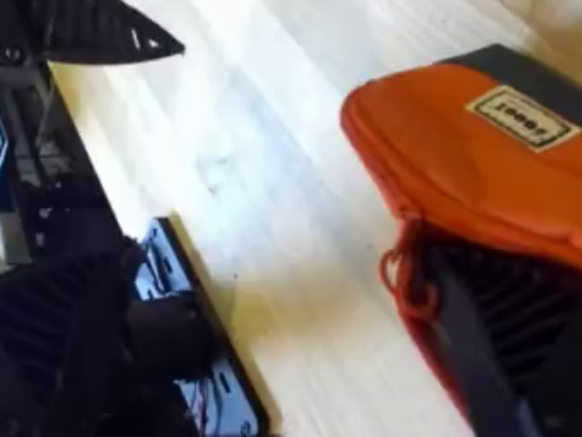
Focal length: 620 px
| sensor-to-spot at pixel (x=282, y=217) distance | 41.4 cm. |
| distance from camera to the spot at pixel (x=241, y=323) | 45.0 cm. |
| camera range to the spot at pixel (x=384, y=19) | 34.3 cm. |
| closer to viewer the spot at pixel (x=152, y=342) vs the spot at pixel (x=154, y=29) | The spot at pixel (x=154, y=29). |
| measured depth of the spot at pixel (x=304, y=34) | 39.4 cm. |
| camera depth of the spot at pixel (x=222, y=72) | 46.4 cm. |
